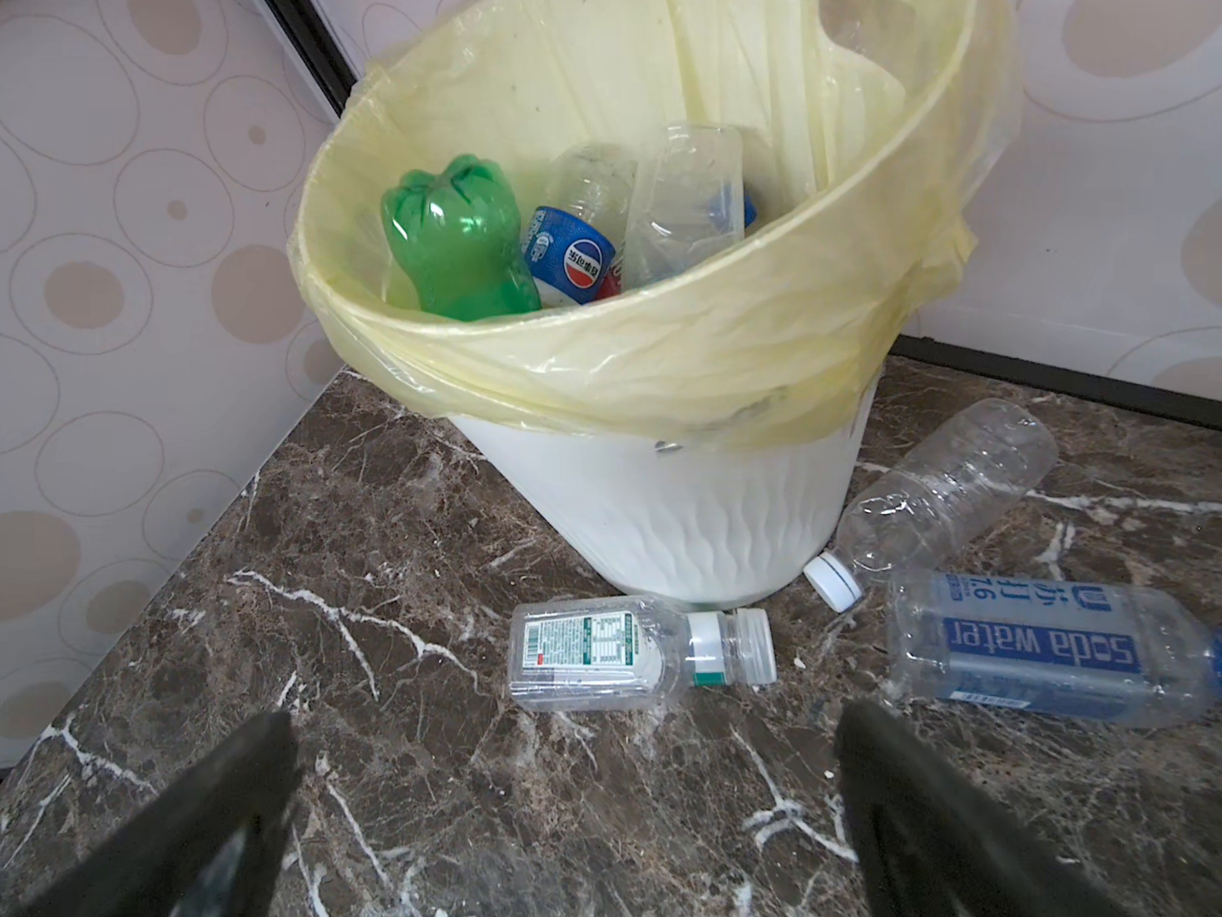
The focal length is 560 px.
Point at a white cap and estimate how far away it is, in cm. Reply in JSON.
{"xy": [830, 576], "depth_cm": 34.4}
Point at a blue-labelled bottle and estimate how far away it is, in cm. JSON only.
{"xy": [1069, 648], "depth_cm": 26.8}
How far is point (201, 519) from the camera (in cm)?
65.2
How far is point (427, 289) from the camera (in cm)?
27.7
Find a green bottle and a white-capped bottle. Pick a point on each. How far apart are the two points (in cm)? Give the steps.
Green bottle: at (447, 215), depth: about 26.4 cm
White-capped bottle: at (620, 652), depth: about 33.3 cm
Difference across the image: about 23.7 cm
Depth difference = 33.3 - 26.4 = 6.9 cm
Distance = sqrt(difference across the image^2 + depth difference^2) = sqrt(23.7^2 + 6.9^2) = 24.7 cm
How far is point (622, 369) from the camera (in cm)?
16.0
